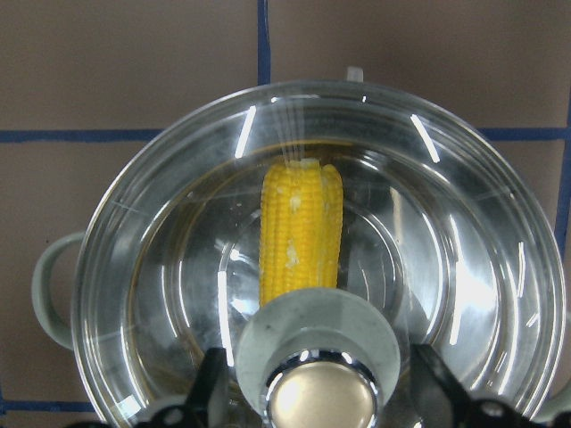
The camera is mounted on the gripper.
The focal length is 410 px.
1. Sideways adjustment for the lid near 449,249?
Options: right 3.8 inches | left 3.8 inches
right 3.8 inches
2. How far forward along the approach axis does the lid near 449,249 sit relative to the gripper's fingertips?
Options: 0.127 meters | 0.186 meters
0.127 meters
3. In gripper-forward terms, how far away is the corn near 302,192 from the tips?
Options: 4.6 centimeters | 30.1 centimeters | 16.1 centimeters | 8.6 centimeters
8.6 centimeters
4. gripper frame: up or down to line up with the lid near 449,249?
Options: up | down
up
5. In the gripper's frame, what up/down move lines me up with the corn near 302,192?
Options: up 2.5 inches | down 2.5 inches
up 2.5 inches
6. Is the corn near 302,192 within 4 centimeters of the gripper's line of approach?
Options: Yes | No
No
